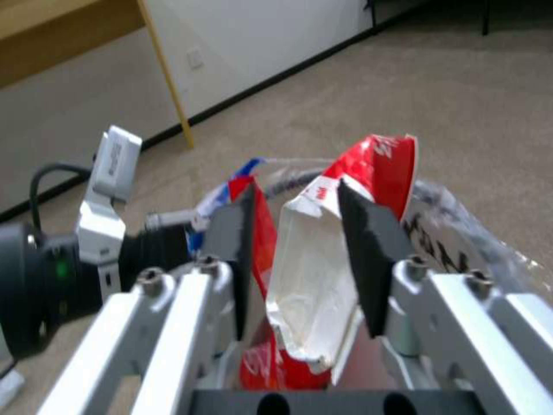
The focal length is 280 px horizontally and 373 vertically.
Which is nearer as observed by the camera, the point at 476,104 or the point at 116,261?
the point at 116,261

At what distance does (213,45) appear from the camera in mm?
2021

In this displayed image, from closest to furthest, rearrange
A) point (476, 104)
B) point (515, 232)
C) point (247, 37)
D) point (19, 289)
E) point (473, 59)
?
point (19, 289)
point (515, 232)
point (476, 104)
point (473, 59)
point (247, 37)

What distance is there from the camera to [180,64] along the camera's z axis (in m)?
1.99

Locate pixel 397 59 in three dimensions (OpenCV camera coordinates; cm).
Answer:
(71.9, -67.4, 167.3)

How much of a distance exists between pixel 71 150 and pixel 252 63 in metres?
1.35

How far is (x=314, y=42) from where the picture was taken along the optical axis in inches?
88.09

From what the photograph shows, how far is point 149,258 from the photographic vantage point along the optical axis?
214mm

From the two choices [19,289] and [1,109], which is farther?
[1,109]

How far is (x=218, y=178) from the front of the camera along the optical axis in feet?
4.20

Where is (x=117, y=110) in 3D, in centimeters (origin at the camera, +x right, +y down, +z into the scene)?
(-111.1, -51.2, 193.8)

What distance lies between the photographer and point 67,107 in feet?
6.04

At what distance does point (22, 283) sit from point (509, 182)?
90.3 centimetres

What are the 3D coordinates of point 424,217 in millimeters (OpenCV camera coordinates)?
(111, 5, 211)

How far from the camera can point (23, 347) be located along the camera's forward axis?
182 mm

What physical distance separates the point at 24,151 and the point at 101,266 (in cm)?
226.6

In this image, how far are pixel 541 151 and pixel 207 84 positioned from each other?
190.6cm

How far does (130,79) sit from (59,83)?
0.42 metres

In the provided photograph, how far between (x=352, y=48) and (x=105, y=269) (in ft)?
7.79

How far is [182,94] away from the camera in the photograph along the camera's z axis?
6.727ft

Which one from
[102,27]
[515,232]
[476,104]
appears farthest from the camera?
[102,27]

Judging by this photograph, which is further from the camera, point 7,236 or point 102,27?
point 102,27

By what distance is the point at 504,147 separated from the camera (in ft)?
2.59
